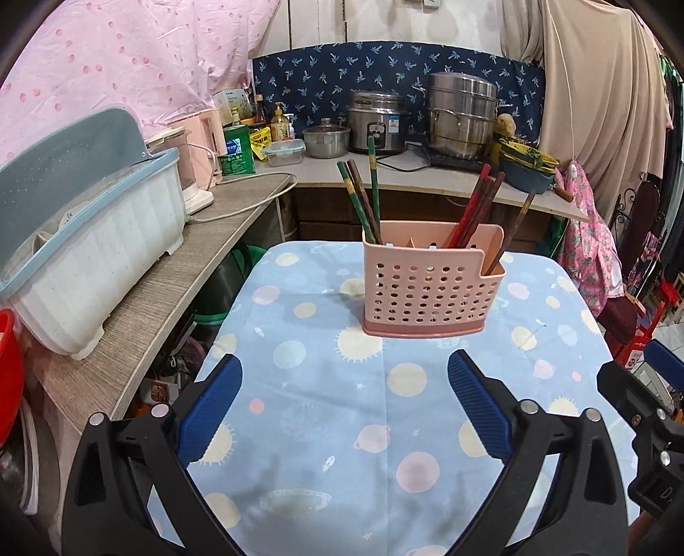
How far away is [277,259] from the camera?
1.679 feet

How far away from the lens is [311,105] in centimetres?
110.2

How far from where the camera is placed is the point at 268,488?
0.665 ft

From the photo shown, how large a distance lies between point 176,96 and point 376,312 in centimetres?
90.2

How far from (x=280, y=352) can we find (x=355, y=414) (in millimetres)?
133

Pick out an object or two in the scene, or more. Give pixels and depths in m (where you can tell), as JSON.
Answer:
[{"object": "pink perforated utensil holder", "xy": [423, 287], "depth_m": 0.298}, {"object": "blue lid", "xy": [92, 146]}, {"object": "blue planet-print tablecloth", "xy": [325, 411], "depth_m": 0.277}, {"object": "rice cooker", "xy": [376, 124], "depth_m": 0.862}]

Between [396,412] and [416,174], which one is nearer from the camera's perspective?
[396,412]

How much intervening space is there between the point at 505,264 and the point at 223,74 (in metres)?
1.252

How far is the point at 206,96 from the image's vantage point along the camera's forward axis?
77.5cm

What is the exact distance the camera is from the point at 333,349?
345 mm

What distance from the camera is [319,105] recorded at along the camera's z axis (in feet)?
3.592

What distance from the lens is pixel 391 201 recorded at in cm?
82.0

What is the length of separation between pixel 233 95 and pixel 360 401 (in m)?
1.280

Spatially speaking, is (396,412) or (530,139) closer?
(396,412)

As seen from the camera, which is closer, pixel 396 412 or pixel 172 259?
pixel 396 412

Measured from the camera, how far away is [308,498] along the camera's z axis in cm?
19.7

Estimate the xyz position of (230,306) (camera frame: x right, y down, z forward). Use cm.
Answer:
(-31.6, 8.1, 69.0)

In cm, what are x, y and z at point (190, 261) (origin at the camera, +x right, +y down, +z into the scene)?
(-26.8, -2.7, 40.7)
